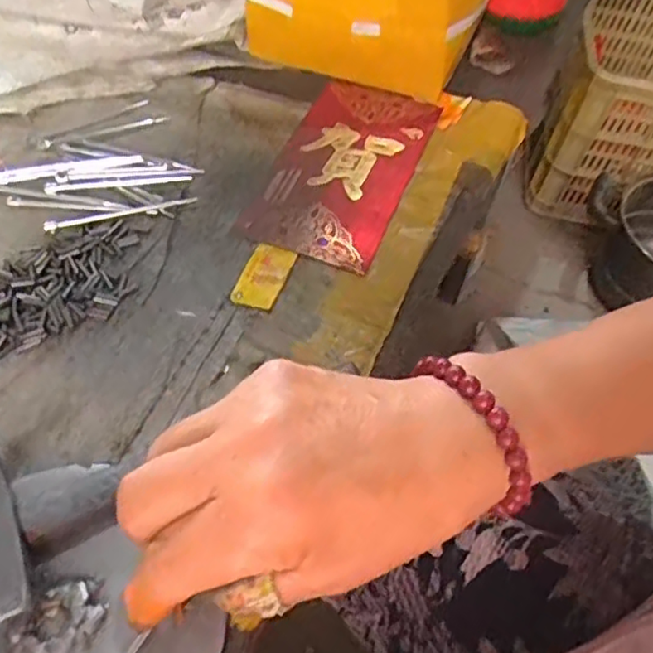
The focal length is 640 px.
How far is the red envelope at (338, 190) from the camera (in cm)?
42.0
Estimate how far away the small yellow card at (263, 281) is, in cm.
36.6
